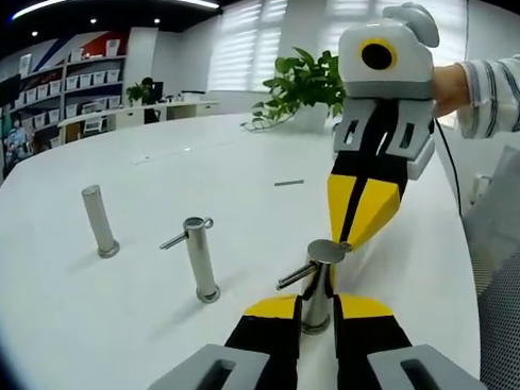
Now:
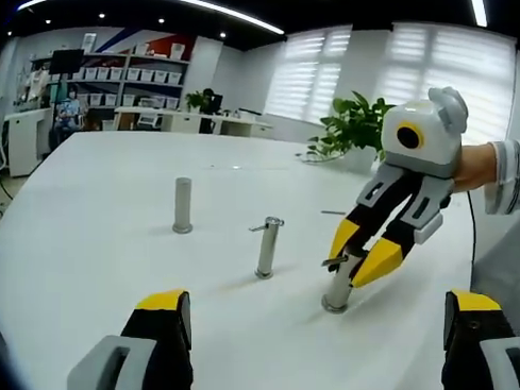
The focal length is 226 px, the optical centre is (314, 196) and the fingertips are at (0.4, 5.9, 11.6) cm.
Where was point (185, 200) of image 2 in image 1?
[99, 213]
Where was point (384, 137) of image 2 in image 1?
[345, 65]
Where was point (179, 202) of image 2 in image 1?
[92, 218]
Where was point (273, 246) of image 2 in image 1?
[205, 255]
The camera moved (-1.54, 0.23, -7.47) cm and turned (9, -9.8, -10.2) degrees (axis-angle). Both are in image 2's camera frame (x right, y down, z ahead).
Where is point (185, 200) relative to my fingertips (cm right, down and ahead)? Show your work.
In image 1: (99, 213)
Lens distortion: too large to triangulate
Estimated depth ≈ 22.8 cm
Right of the camera ≈ -14.8 cm
Down from the camera ≈ 0.4 cm
Offset = (right, down, depth) - fingertips = (-14.8, 0.4, 22.8) - (0.4, 5.9, 11.6) = (-15.2, -5.5, 11.2) cm
If I closed now, would that point be between the fingertips? no
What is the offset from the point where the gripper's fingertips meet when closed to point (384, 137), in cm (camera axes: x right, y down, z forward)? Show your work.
In image 1: (345, 65)
Lens distortion: too large to triangulate
Estimated depth ≈ 20.7 cm
Right of the camera ≈ 6.8 cm
Down from the camera ≈ -5.8 cm
Offset = (right, down, depth) - fingertips = (6.8, -5.8, 20.7) - (0.4, 5.9, 11.6) = (6.4, -11.7, 9.1) cm
If I closed now, would that point be between the fingertips? no
